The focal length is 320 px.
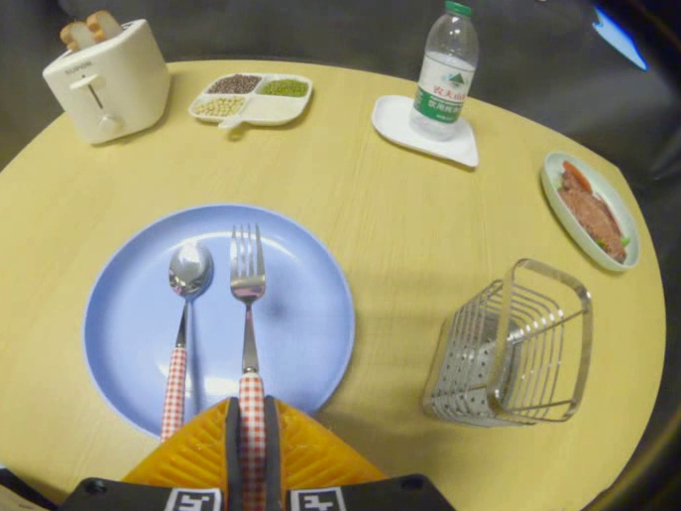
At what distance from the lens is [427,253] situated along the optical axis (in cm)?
29.9

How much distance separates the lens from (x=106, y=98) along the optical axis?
290 mm

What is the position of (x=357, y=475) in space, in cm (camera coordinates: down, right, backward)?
(7.5, 1.1, -7.8)

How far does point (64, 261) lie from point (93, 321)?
0.398 ft

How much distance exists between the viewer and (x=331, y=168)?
1.140 ft

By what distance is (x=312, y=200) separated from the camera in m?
0.319

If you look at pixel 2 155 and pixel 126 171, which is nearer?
pixel 126 171

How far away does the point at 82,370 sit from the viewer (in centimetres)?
19.6

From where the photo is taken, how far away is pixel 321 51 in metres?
0.545

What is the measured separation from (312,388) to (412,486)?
15.1 cm

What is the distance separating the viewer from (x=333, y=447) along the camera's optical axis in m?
0.095

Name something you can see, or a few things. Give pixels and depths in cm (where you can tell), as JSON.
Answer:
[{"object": "blue plate", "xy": [309, 321], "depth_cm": 24.0}, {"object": "wire cutlery holder", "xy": [511, 346]}, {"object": "spoon", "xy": [187, 287], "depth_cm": 23.9}, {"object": "water bottle", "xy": [446, 73]}, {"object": "fork", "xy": [248, 292], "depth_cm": 19.8}, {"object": "white toaster", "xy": [107, 83], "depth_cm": 27.2}]

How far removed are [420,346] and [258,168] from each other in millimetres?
263

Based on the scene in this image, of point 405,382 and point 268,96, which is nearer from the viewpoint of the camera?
point 405,382

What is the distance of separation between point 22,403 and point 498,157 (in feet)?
2.140

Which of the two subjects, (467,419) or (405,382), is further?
(405,382)

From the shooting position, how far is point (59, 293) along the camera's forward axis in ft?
0.753

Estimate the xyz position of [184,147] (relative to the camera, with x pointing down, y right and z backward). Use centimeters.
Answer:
(-16.0, -18.5, -35.2)
